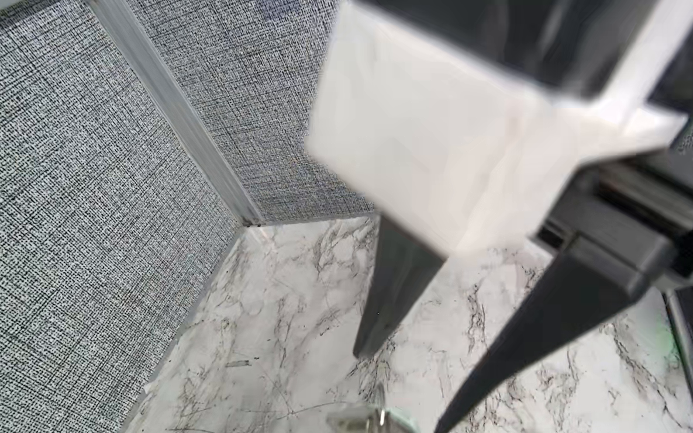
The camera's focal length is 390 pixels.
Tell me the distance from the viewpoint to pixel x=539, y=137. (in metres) 0.042 m.
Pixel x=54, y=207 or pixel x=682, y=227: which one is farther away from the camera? Pixel x=54, y=207.
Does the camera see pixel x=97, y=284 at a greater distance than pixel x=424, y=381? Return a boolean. True
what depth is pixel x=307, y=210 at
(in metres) 0.862 m.
